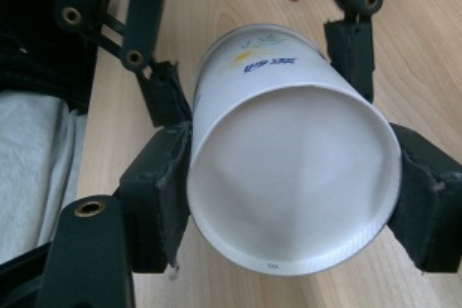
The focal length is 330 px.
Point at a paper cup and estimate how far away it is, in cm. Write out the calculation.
Position in the image: (293, 184)
Endpoints: (194, 142), (399, 160)
Size in the image = sqrt((399 - 194)**2 + (160 - 142)**2) = 206 px
Physical size ~ 5.0 cm
Depth = focal length * physical size / size in the image = 330 * 5.0 / 206 = 8.0 cm
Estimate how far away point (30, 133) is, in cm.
25.4
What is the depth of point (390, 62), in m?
0.246
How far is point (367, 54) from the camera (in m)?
0.127
